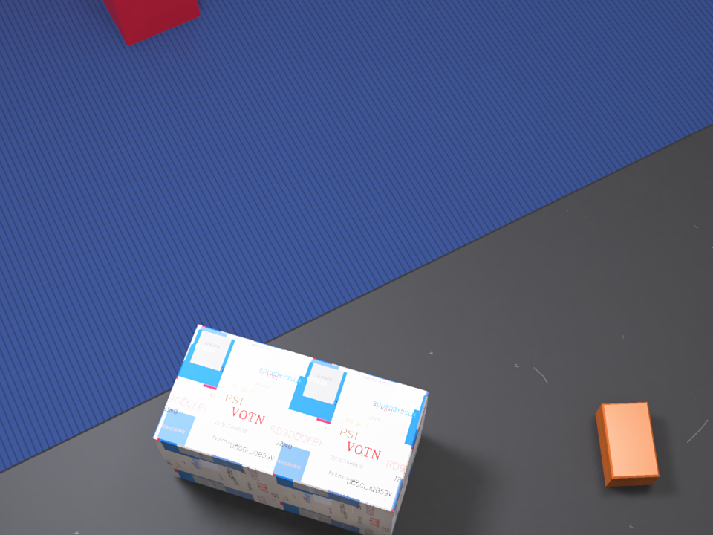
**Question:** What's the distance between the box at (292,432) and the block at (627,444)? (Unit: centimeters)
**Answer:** Approximately 19.1 cm

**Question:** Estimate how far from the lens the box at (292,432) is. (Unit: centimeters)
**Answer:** Approximately 57.1 cm

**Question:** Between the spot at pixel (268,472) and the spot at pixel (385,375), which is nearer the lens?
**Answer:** The spot at pixel (268,472)

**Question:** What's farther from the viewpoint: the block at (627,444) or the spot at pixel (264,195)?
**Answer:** The spot at pixel (264,195)

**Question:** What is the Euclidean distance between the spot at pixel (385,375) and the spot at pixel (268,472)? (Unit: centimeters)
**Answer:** Approximately 12.4 cm

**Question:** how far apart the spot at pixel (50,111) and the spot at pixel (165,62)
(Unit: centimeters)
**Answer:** Approximately 18.5 cm

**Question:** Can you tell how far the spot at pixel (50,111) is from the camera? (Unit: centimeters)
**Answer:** Approximately 166.4 cm

